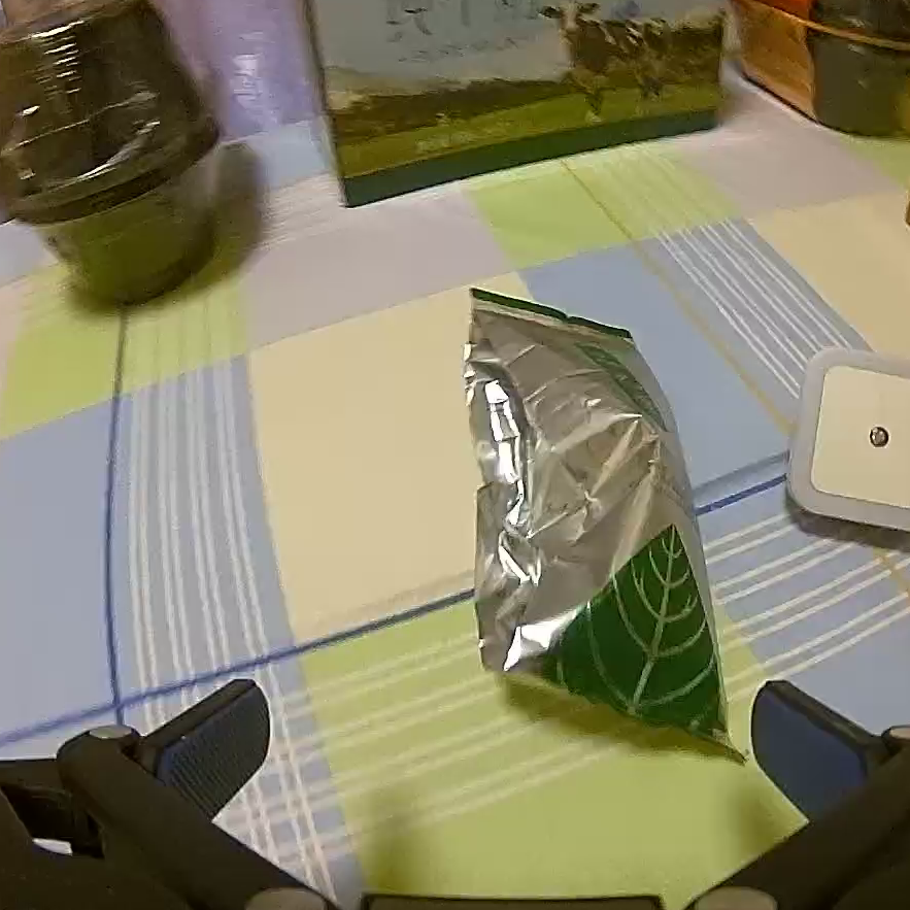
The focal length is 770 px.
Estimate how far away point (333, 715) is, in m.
0.24
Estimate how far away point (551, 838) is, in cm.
21.1
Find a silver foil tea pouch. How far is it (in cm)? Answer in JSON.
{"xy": [592, 587], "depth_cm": 21.6}
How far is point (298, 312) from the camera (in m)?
0.37
